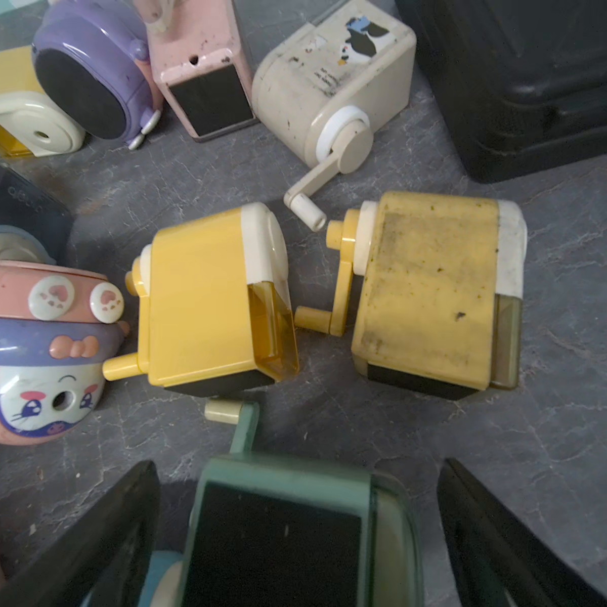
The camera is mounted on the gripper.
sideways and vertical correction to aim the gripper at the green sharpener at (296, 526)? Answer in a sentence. In the wrist camera view, aligning the jaws with the green sharpener at (296, 526) takes a move of 0.2 centimetres to the left and 0.1 centimetres down.
